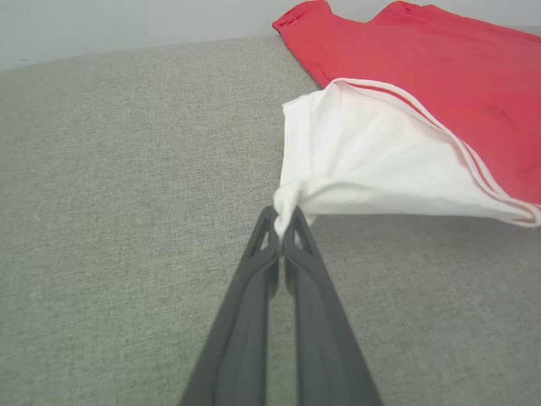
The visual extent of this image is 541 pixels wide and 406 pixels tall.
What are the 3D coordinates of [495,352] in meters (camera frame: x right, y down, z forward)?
(0.119, 0.080, 0.135)

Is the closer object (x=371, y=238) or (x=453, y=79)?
(x=371, y=238)

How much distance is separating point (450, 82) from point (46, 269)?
365 millimetres

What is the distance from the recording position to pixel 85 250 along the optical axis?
0.170 metres

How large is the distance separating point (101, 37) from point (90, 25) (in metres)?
0.022

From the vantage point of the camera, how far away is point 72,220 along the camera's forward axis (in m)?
0.183

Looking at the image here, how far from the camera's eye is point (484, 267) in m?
0.156

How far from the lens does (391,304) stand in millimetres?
147

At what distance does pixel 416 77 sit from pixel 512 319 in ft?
0.767

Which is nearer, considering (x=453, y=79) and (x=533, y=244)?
(x=533, y=244)

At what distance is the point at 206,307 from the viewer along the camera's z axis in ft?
0.492

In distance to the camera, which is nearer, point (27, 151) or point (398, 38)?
point (27, 151)

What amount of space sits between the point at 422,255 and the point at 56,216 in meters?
0.232

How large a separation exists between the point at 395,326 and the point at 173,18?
0.538 meters

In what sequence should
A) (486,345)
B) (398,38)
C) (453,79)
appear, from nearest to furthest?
(486,345) → (453,79) → (398,38)

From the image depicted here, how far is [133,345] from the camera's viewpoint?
0.467 feet

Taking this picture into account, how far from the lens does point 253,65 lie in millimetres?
290

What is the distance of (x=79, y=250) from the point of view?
171 mm

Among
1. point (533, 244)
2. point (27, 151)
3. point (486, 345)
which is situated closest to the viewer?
point (486, 345)

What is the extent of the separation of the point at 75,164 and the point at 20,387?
141mm

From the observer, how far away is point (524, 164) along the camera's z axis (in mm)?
188

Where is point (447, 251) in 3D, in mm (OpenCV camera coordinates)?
(108, 30, 161)

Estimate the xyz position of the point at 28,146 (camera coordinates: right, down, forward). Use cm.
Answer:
(-19.5, -4.6, 22.9)
